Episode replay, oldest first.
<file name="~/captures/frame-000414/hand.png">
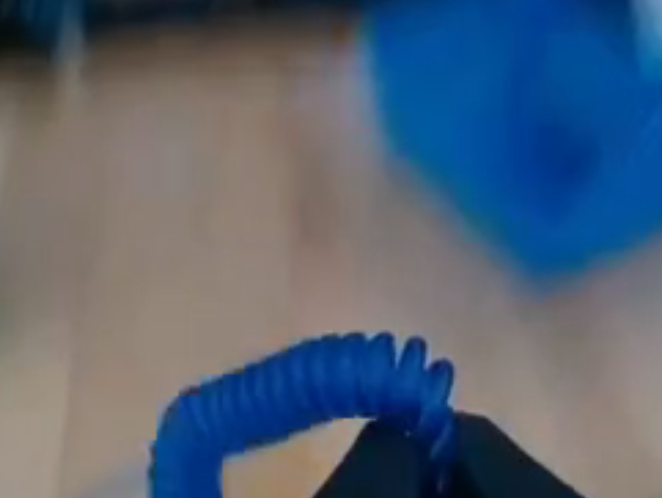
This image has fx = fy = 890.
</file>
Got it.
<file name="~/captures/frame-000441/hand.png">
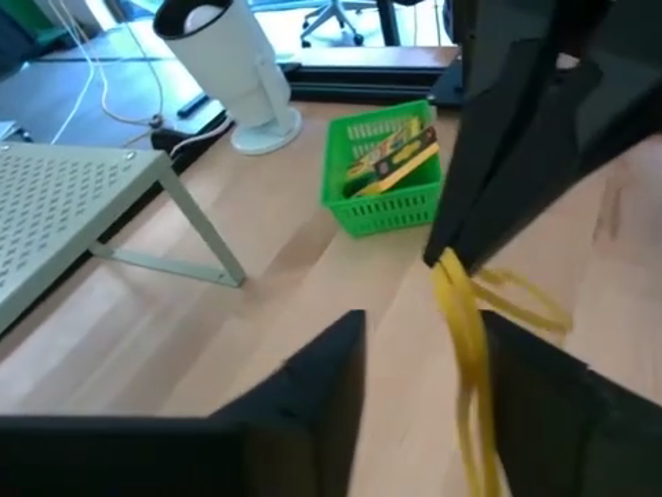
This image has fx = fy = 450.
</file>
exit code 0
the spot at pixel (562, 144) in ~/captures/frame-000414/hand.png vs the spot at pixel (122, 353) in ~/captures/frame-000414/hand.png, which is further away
The farther one is the spot at pixel (562, 144) in ~/captures/frame-000414/hand.png.

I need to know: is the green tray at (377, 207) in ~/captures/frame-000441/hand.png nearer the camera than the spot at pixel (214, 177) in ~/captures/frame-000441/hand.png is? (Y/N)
Y

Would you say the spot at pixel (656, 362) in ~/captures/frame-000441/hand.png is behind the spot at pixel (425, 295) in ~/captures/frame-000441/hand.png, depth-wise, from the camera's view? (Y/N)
N

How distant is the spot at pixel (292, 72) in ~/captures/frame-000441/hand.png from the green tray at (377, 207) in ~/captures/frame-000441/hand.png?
Close to 425 millimeters.

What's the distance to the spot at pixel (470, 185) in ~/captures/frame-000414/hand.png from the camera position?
Estimated at 368 millimeters.

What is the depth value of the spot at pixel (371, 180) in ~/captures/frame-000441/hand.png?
Looks like 421 millimeters.

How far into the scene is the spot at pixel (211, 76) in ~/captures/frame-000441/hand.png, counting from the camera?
The spot at pixel (211, 76) in ~/captures/frame-000441/hand.png sits about 537 millimeters away.

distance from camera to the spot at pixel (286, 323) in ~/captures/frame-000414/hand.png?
Depth: 367 millimeters.

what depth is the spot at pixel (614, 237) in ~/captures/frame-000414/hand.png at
About 378 millimeters from the camera.

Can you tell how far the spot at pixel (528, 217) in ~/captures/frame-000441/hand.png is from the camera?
Depth: 96 millimeters.

